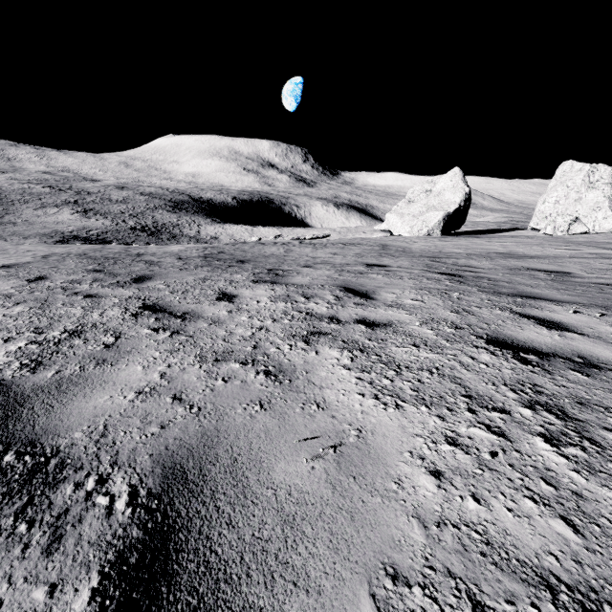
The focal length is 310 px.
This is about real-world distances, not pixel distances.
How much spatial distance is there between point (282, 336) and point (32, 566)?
7.52ft

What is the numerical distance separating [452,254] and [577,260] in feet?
11.6

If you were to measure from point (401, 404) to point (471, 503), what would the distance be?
722 mm

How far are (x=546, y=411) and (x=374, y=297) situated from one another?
2.60 meters

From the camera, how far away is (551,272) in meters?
7.34

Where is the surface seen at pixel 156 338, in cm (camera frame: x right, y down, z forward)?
(-149, 33, 305)

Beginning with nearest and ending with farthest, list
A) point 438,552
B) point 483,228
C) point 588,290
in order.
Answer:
point 438,552 → point 588,290 → point 483,228

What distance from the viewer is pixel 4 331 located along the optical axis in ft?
10.4

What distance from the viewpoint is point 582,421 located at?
1877 millimetres

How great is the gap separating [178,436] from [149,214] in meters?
79.1

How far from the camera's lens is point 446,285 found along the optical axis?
5160 mm

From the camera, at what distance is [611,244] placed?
12.1 m

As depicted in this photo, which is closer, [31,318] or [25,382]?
[25,382]

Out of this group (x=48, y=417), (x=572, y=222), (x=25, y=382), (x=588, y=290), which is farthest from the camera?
(x=572, y=222)

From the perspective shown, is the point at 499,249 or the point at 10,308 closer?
the point at 10,308

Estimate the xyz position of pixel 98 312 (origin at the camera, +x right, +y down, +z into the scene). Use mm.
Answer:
(-2607, 78, 3836)

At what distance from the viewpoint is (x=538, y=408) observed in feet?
6.49

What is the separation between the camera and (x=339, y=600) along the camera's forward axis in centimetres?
100

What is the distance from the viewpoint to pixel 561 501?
4.44 ft

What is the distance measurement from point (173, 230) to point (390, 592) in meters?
63.9

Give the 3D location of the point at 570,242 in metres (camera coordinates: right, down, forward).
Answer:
(11.40, -2.74, 13.20)

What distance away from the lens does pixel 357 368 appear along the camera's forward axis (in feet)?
8.13

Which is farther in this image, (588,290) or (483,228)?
(483,228)
